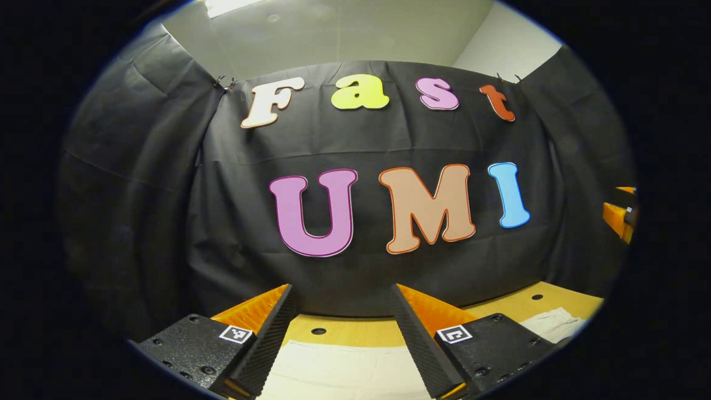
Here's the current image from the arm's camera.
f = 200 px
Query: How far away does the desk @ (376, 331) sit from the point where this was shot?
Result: 19.7 inches
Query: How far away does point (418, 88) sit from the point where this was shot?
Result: 25.6 inches
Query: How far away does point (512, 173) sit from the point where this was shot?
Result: 22.5 inches
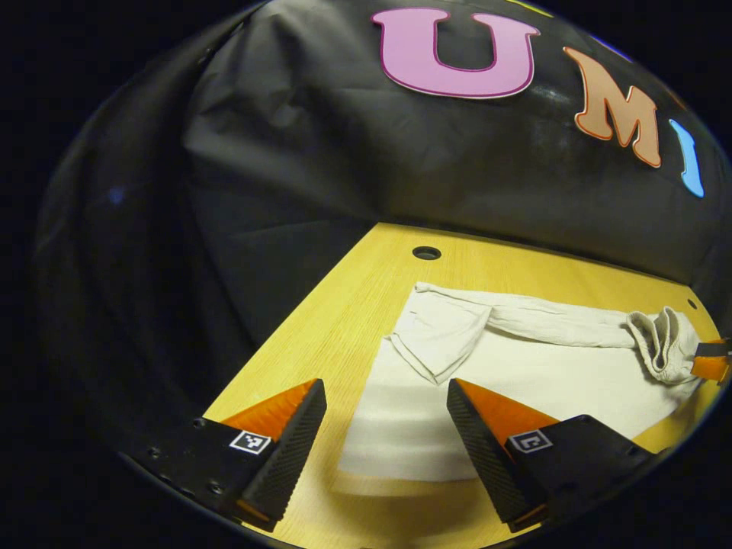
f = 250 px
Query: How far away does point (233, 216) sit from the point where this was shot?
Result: 19.1 inches
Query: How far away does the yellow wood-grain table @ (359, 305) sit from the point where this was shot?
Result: 11.7 inches
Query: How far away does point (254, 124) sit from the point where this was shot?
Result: 15.5 inches
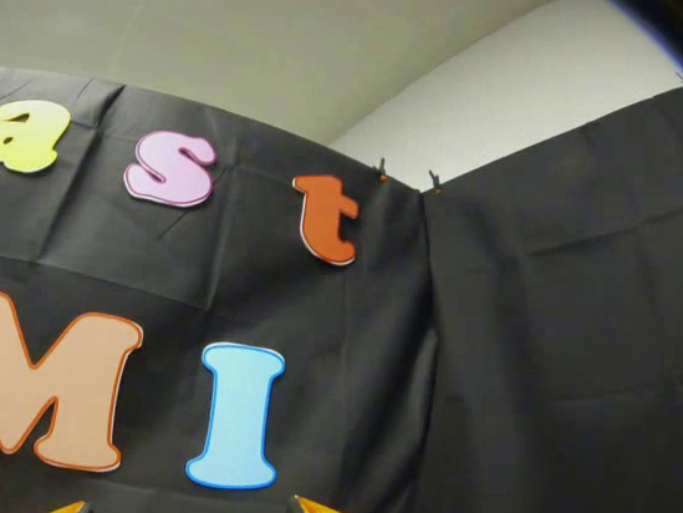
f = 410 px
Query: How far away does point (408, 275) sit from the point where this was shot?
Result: 43.4 inches
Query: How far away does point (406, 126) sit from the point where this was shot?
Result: 87.0 inches
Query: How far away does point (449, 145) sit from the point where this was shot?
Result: 73.2 inches
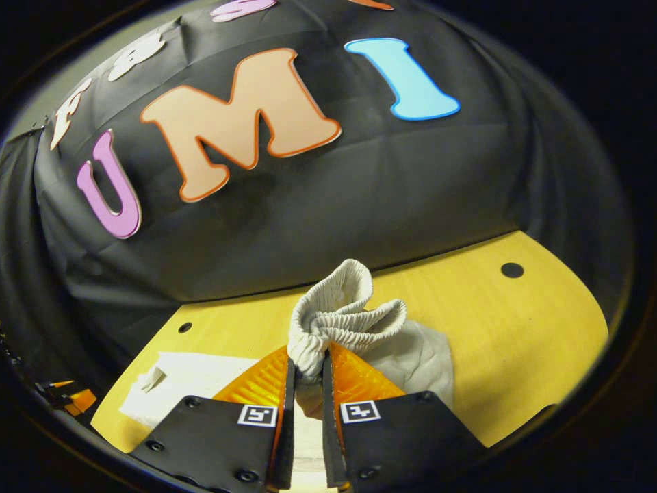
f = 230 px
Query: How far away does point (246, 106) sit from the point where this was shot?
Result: 11.0 inches
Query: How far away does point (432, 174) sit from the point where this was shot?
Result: 14.5 inches
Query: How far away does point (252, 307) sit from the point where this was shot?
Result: 19.3 inches
